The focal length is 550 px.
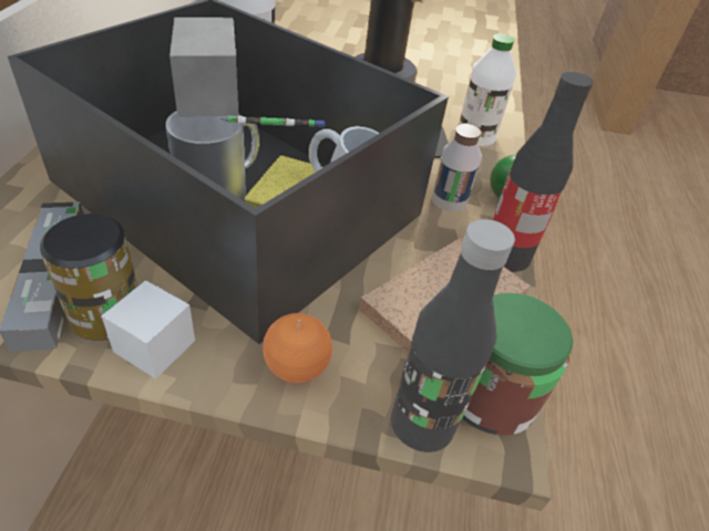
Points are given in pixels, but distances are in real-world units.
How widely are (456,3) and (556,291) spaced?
2.748 ft

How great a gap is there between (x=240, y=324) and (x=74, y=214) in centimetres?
24.8

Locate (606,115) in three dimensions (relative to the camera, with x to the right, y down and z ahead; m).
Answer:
(1.027, -0.614, 2.336)

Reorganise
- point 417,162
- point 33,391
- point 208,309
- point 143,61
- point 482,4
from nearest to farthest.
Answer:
1. point 208,309
2. point 417,162
3. point 143,61
4. point 33,391
5. point 482,4

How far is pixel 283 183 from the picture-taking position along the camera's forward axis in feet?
2.36

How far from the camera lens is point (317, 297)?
2.023 feet

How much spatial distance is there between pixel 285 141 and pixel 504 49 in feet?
1.11

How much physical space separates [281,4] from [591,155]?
1463 millimetres

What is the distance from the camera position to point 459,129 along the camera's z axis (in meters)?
0.70

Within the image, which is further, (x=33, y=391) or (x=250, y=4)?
(x=33, y=391)

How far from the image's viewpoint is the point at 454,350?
15.76 inches

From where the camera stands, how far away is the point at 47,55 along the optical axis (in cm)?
63.2

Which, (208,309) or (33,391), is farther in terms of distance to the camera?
(33,391)

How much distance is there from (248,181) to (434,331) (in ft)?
1.43

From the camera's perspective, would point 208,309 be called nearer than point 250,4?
Yes

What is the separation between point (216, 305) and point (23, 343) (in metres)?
0.19

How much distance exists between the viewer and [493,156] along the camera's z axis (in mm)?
867

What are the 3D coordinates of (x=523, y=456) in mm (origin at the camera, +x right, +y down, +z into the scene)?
(151, 171, 506)

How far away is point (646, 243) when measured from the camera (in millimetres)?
1852

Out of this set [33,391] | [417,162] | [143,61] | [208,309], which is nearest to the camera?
[208,309]

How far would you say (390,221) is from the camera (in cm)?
67.5

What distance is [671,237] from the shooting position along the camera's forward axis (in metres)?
1.89

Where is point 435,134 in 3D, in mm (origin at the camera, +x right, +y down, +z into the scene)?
(94, -153, 651)
